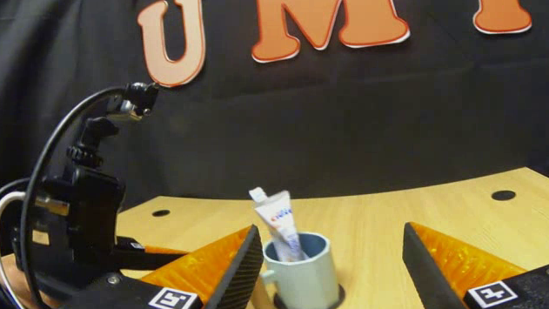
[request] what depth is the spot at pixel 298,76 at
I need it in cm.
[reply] About 60.9 cm
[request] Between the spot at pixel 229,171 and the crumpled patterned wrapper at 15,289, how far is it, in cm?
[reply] No crumpled patterned wrapper in this image
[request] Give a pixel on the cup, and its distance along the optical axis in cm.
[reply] 307,281, 26.8 cm
